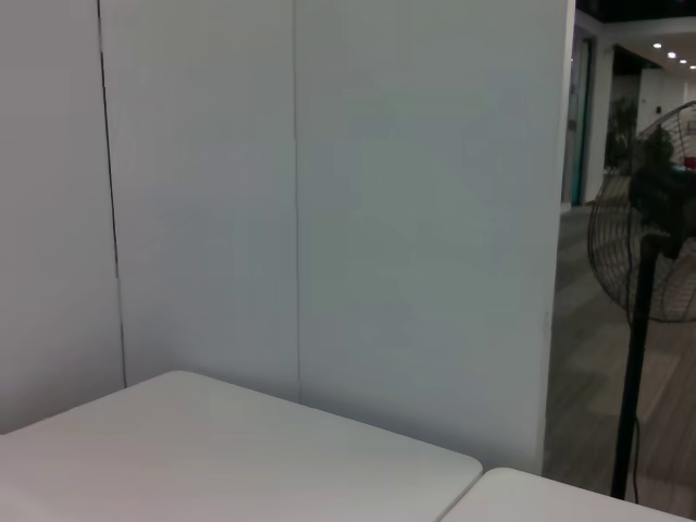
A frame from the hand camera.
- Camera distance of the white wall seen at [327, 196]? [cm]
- about 97.7 cm
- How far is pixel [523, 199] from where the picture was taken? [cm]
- about 82.5 cm
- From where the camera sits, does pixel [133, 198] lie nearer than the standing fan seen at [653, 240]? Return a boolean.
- true
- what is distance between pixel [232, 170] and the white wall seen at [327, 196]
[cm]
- about 17.9 cm
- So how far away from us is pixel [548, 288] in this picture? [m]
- about 0.833 m
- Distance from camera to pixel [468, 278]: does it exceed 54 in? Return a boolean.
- false
